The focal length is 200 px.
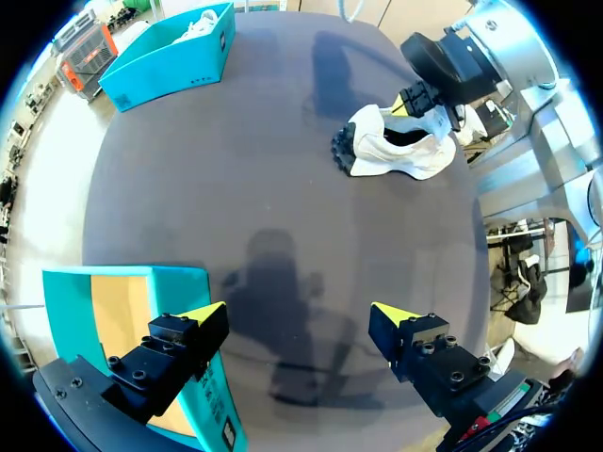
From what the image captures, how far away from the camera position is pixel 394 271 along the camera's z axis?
0.304 metres

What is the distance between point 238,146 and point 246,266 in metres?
0.202

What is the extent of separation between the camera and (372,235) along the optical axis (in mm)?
310

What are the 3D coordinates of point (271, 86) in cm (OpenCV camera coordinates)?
(-6.1, -31.3, 34.7)

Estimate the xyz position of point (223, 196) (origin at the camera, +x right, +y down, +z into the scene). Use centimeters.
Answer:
(-11.8, -5.3, 29.1)

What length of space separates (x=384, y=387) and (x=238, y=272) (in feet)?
1.119

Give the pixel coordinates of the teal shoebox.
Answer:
(67, 282)

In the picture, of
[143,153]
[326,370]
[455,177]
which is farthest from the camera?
[455,177]

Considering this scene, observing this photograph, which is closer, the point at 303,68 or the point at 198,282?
the point at 198,282

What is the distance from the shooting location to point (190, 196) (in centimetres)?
28.4

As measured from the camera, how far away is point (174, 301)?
6.21 inches

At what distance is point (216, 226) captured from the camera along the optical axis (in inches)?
11.06

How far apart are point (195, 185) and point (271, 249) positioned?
0.163 m

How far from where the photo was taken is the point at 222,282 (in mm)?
267

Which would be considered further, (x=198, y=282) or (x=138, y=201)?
(x=138, y=201)

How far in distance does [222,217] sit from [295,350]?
23.0cm

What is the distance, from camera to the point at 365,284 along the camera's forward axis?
0.293m

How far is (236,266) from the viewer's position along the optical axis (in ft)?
0.900
